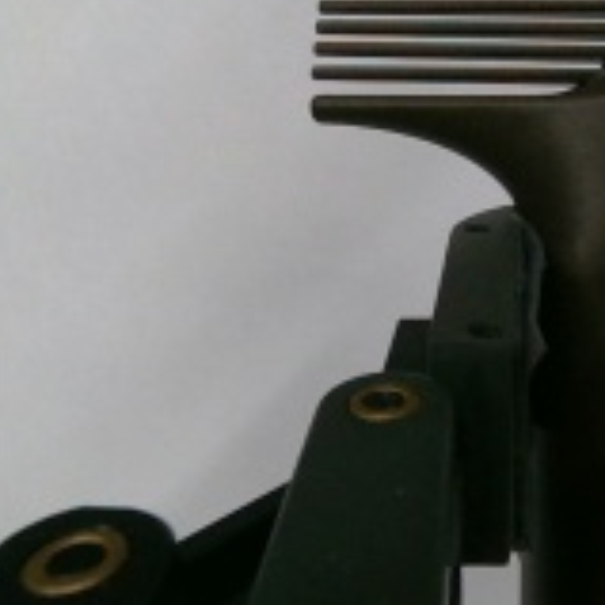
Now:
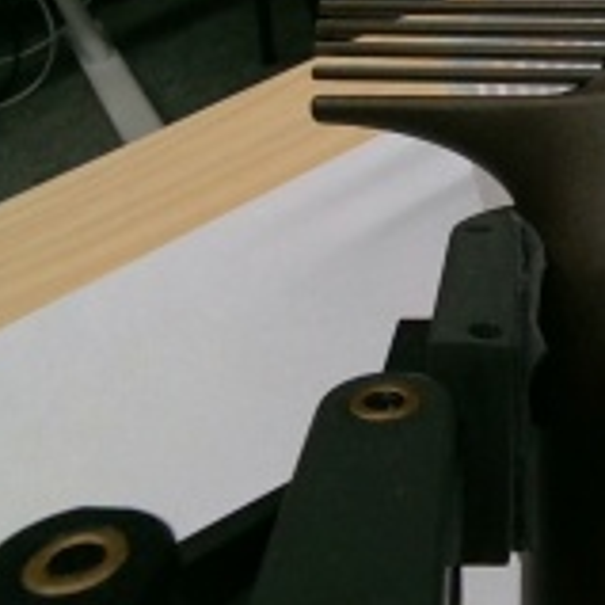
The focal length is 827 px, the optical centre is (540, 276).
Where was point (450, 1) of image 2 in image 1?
moved
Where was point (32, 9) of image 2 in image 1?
out of view
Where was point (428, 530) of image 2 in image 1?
on the gripper
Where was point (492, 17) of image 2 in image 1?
moved
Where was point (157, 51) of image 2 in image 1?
out of view
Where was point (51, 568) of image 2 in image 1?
on the gripper
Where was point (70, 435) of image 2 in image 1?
out of view
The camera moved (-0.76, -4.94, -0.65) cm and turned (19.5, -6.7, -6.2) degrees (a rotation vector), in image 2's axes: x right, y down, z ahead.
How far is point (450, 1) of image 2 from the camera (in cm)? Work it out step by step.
Match in image 1: it moved, so can't triangulate
Depth: about 9.9 cm
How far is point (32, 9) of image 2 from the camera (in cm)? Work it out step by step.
Match in image 1: out of view, so can't triangulate
Depth: about 161.7 cm
